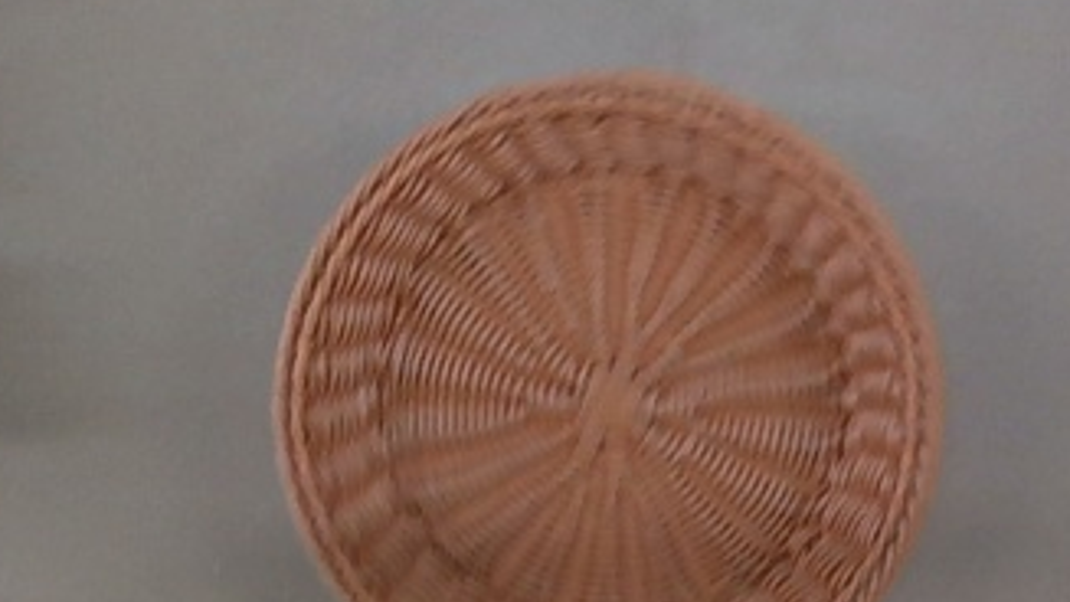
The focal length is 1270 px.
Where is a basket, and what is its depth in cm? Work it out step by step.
Location: (606, 397)
Edges: (276, 421), (939, 385)
Apparent span = √((939 - 276)² + (421 - 385)²) = 664 px
Physical span ≈ 29.2 cm
Depth = focal length × physical span / apparent span = 1270 × 29.2 / 664 = 55.8 cm
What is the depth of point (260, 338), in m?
0.61
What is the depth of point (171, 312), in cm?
60.4
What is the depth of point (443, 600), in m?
0.60
